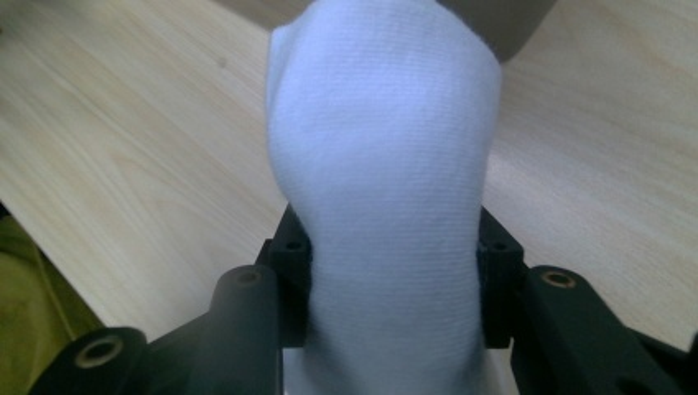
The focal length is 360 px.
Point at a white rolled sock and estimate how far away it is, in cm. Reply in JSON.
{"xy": [382, 165], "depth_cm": 7.0}
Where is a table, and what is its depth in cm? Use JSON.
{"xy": [124, 148], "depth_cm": 20.3}
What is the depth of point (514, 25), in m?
0.12
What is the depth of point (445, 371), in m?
0.07
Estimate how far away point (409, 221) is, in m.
0.07
